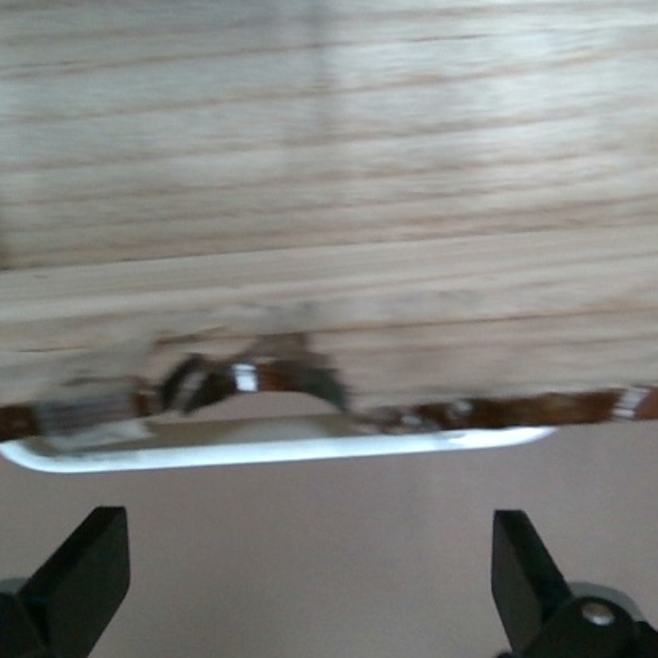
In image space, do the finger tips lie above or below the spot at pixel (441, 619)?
Above
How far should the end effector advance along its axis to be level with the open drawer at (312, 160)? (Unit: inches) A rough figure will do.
About 1 in
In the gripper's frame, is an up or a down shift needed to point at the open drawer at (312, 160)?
Up
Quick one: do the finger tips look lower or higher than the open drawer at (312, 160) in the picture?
Lower
